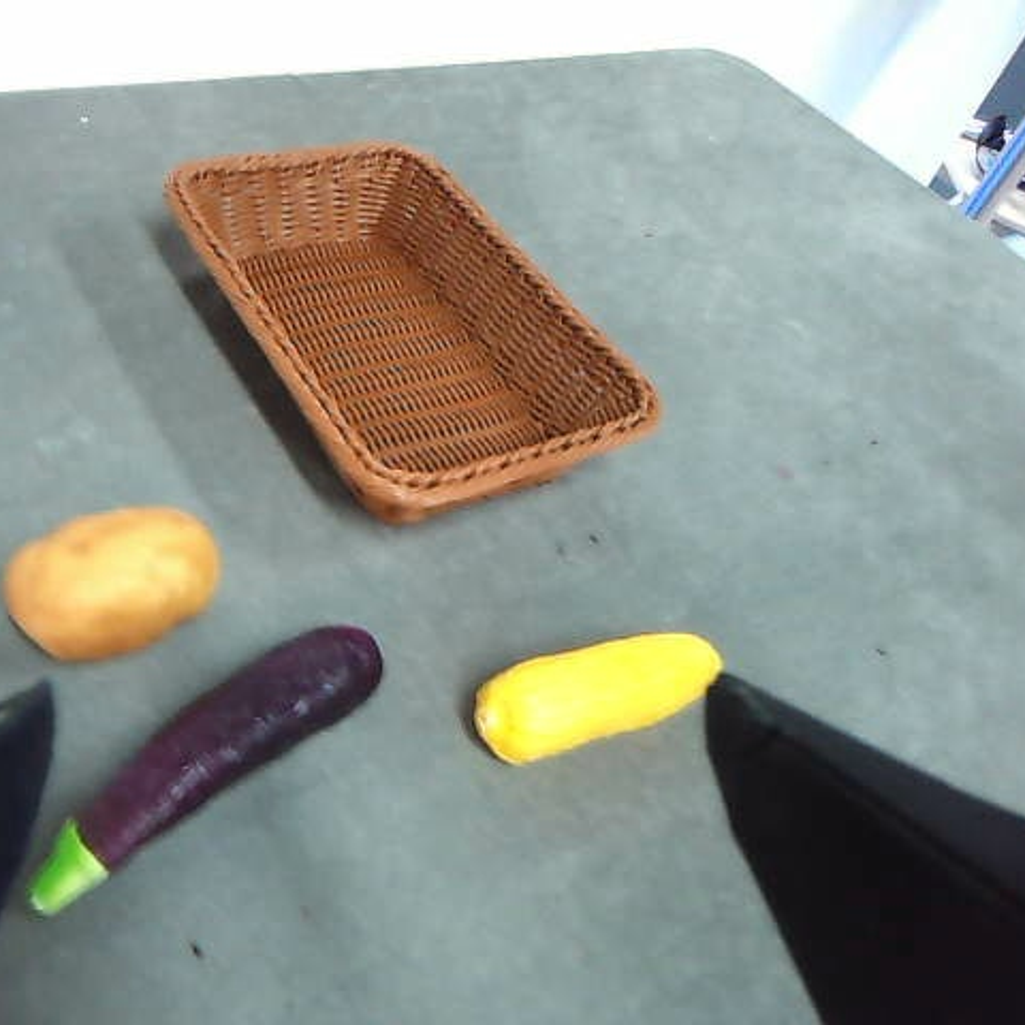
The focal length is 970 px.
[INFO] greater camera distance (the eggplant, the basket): basket
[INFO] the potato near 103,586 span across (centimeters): 6.2
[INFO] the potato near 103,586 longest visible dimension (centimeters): 9.0
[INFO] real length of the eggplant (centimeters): 15.5
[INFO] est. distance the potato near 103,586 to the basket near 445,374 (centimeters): 28.5
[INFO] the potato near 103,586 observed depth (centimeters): 39.8
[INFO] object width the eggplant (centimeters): 3.4
